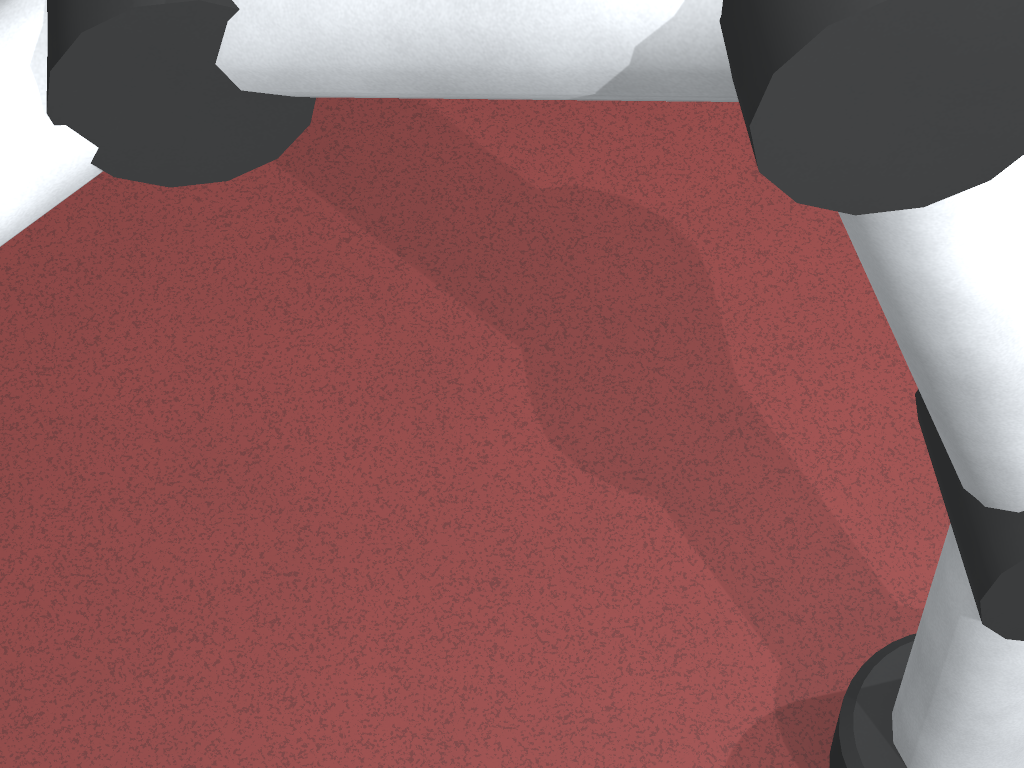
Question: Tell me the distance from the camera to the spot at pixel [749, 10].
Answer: Around 37.8 cm.

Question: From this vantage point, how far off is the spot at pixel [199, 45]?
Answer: Around 45.5 cm.

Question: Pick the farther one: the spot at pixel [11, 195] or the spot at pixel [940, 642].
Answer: The spot at pixel [940, 642].

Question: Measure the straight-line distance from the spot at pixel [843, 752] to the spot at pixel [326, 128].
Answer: Around 33.9 cm.

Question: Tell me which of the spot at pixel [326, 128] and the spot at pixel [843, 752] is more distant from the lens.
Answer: The spot at pixel [326, 128].

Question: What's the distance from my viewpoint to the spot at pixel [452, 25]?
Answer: Around 42.2 cm.

